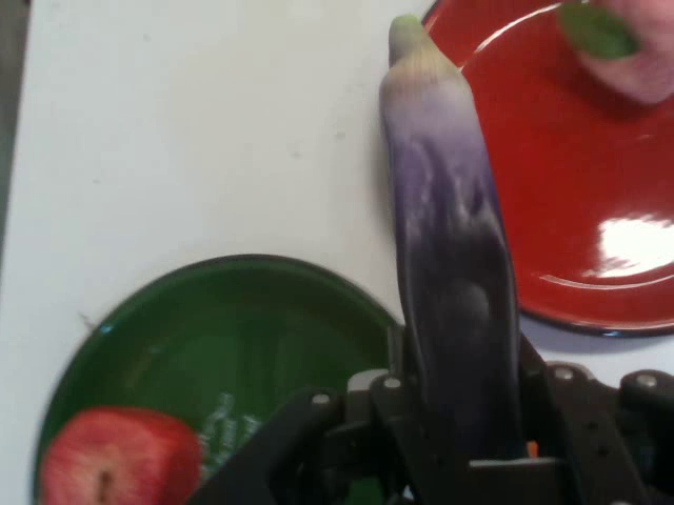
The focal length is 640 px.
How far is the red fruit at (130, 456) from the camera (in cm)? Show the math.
Physical size ≈ 7.6 cm
Edge pixels: (45, 456), (200, 456)
Size in the image = 200 - 45 = 155 px
Distance from the camera = focal length * physical size / size in the image = 640 * 7.6 / 155 = 31.4 cm
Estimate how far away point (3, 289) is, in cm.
40.4
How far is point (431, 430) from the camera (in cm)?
11.4
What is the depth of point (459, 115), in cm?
15.2
